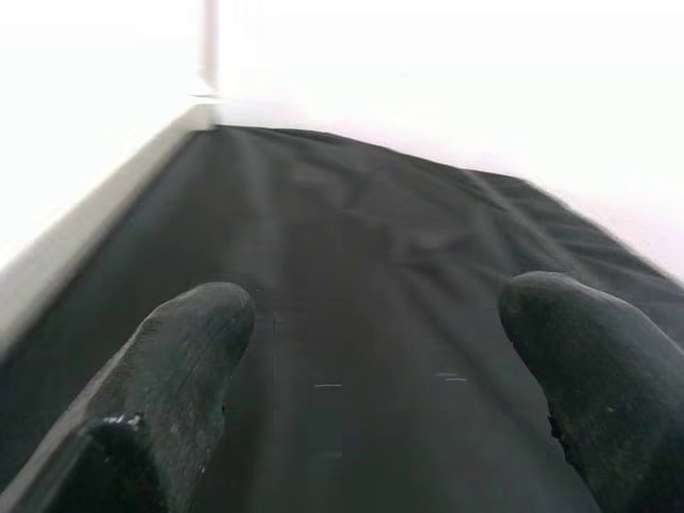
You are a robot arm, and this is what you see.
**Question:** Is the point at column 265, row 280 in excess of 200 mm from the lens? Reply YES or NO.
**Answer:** YES

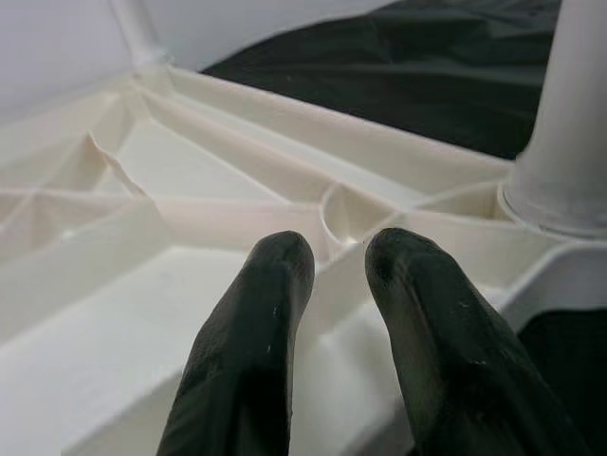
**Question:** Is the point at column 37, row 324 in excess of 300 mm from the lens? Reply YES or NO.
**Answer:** NO

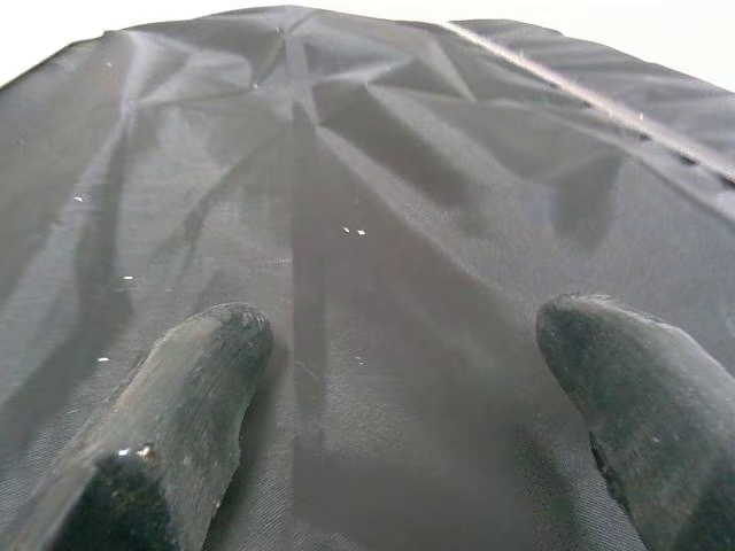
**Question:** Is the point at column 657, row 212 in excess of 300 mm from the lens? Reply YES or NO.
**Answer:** NO

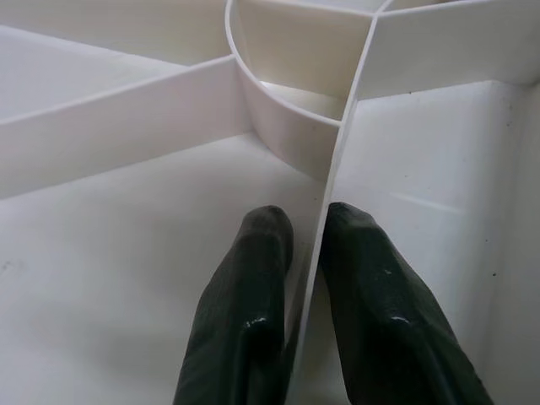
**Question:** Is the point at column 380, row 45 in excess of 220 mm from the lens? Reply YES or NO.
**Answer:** NO

